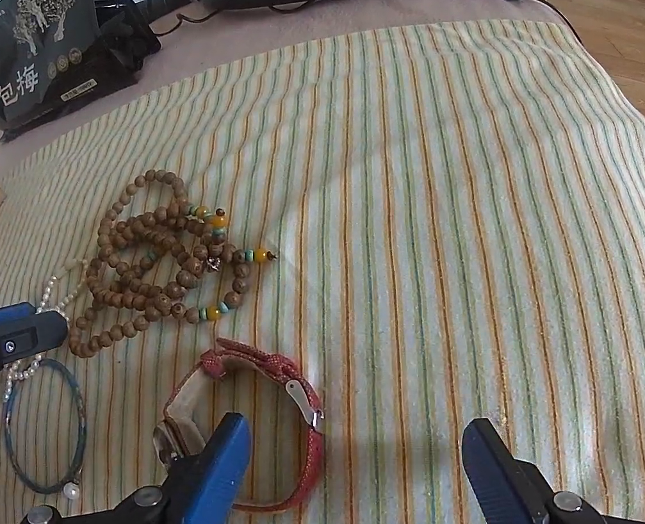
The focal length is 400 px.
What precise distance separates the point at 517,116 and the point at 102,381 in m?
0.24

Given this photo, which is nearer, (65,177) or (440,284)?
(440,284)

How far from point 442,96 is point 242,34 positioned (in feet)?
0.64

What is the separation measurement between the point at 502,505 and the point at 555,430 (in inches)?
2.22

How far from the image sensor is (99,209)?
0.691 feet

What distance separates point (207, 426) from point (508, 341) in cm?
11.8

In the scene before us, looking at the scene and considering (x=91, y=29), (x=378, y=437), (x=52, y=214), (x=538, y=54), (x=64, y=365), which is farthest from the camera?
(x=91, y=29)

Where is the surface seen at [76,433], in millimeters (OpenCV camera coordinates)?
(-120, 76, 148)

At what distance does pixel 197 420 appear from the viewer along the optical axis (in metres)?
0.14

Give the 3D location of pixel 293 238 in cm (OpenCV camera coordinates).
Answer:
(-1.2, -1.0, 16.7)

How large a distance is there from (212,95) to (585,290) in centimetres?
23.9

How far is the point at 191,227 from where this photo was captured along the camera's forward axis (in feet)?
0.59

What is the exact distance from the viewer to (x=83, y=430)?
0.484 ft

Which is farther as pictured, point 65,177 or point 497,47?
point 65,177

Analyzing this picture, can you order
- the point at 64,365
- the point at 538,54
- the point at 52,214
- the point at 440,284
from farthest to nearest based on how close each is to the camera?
the point at 52,214
the point at 538,54
the point at 64,365
the point at 440,284

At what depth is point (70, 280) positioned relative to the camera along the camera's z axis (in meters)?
0.19

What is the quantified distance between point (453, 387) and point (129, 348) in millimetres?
138

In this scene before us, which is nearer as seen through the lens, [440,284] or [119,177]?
[440,284]

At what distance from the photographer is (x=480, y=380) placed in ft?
0.41

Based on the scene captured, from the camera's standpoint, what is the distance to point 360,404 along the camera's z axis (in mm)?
130

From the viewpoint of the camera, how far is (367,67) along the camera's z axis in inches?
8.60

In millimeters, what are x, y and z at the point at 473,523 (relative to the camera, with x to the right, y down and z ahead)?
(49, 84, 101)

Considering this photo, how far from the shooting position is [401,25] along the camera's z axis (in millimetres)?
250
